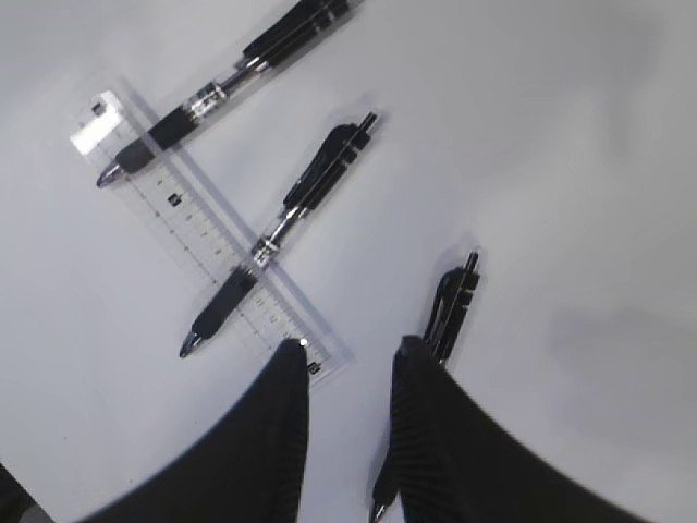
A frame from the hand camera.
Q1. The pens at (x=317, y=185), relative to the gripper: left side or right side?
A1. left

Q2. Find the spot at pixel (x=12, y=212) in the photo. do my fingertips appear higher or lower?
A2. lower

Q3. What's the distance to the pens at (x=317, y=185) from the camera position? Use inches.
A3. 9.4

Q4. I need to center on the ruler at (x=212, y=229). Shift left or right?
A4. left

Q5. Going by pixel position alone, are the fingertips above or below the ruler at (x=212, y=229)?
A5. below

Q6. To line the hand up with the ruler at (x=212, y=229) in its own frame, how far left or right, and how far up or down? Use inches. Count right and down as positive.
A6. -2.3, 0.9

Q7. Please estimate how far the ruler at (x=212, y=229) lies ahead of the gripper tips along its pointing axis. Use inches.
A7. 5.0

